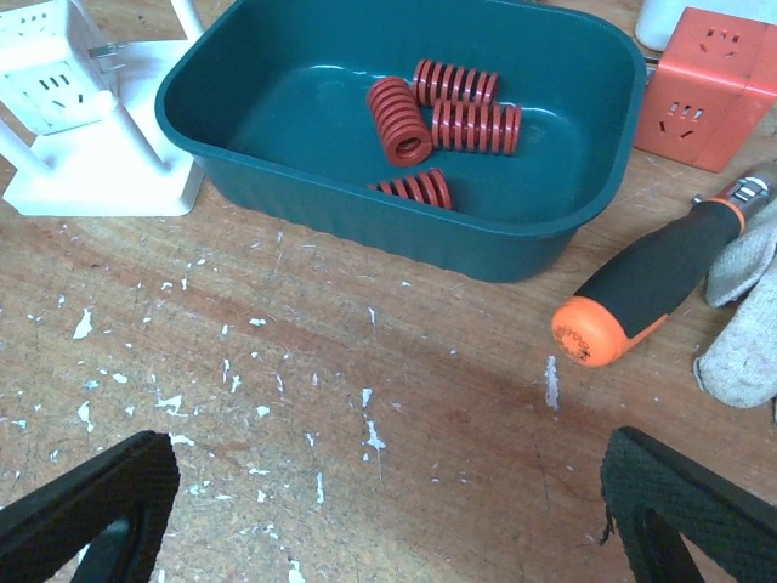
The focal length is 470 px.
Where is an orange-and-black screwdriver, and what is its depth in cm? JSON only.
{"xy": [656, 286], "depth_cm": 21.1}
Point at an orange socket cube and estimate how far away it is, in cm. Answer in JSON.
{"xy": [710, 85], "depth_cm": 24.3}
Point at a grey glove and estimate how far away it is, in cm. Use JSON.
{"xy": [747, 304], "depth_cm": 21.5}
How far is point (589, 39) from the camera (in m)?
0.262
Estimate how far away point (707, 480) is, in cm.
6.9
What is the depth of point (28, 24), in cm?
28.5
